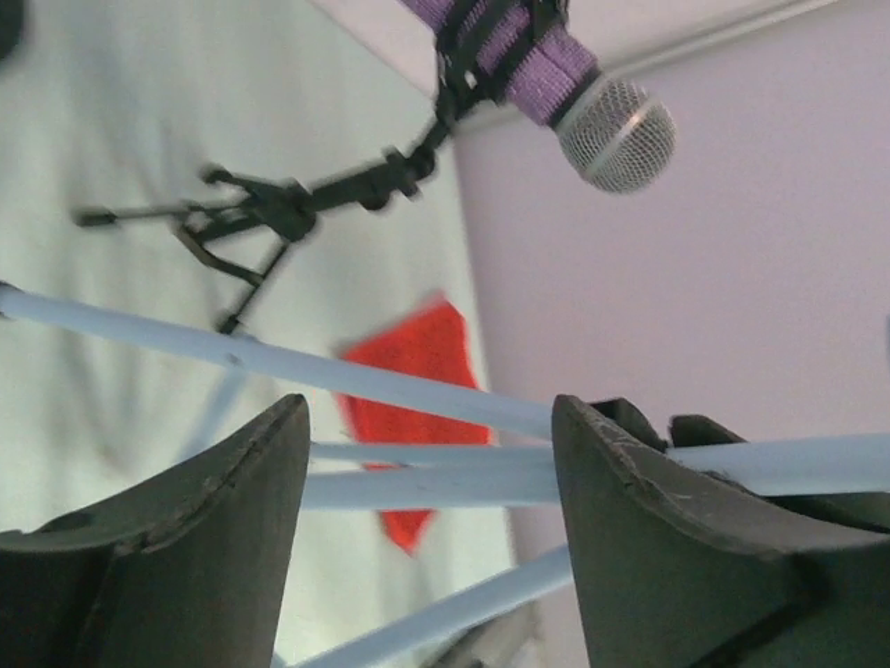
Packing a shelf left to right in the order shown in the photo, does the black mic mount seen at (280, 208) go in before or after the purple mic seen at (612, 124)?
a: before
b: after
a
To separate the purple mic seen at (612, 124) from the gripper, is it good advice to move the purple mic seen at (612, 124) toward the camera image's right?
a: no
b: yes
b
